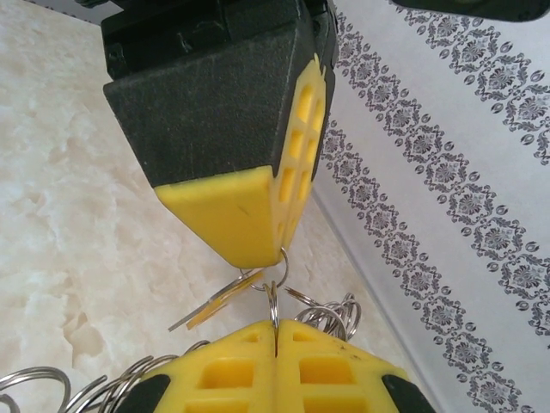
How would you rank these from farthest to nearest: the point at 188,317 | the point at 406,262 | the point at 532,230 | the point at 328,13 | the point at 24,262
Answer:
the point at 406,262 → the point at 532,230 → the point at 188,317 → the point at 24,262 → the point at 328,13

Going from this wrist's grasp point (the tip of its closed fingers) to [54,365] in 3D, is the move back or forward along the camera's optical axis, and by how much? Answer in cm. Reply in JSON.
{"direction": "forward", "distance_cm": 17.1}

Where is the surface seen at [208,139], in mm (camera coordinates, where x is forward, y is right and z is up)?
(86, -17, 18)

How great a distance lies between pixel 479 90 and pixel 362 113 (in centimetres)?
19.2

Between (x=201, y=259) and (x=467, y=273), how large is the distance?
0.392 m

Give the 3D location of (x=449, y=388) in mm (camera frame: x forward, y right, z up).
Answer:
(519, 271, -277)

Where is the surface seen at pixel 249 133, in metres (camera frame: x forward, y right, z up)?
(0.083, -0.006, 0.019)

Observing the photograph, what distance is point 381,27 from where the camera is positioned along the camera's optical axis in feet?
1.945

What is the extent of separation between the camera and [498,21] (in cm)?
47.4

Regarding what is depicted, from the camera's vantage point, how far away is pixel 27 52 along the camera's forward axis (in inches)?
17.32

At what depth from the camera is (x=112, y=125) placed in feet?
1.488

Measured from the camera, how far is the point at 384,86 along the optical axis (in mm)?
592

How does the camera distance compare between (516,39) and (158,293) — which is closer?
(158,293)

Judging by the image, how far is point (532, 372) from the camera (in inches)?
17.74

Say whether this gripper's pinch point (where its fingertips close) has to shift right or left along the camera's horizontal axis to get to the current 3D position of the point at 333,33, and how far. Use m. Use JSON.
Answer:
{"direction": "right", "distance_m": 0.018}

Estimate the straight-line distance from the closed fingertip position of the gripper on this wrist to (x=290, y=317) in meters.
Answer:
0.359

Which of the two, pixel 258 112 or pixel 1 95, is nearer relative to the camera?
pixel 258 112

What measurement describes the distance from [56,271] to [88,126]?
208 mm

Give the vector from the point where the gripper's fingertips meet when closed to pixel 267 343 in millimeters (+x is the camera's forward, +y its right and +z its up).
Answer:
(-17, -2, 5)

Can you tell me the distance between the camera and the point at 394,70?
1.901 ft

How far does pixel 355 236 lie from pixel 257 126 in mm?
576

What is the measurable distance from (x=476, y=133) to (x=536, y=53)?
0.389 ft

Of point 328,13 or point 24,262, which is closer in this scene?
point 328,13

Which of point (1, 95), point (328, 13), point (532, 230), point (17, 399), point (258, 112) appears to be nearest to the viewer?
point (258, 112)

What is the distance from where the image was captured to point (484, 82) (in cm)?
48.7

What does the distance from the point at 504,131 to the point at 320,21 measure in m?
0.485

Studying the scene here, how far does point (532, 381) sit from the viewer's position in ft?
1.479
